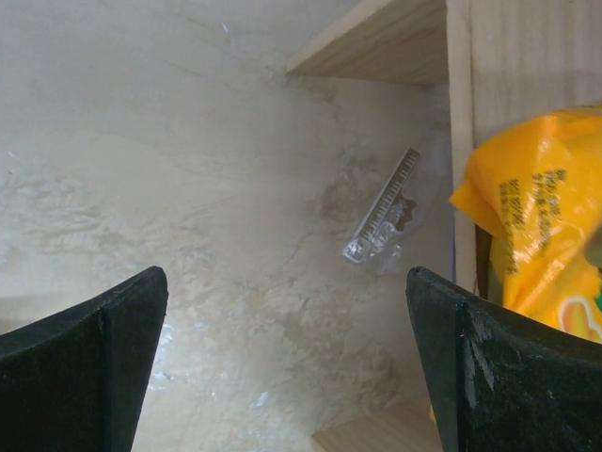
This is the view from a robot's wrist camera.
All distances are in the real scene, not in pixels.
range pixel <315, 376> to pixel <536, 104>: 318 mm
range pixel <228, 330> to pixel <146, 358>: 261 mm
range pixel <192, 203> to pixel <553, 314>: 286 mm
camera-to-pixel <498, 403> distance: 85 mm
pixel <228, 330> z-depth: 380 mm
closest between pixel <536, 104> and pixel <315, 376>: Pixel <536, 104>
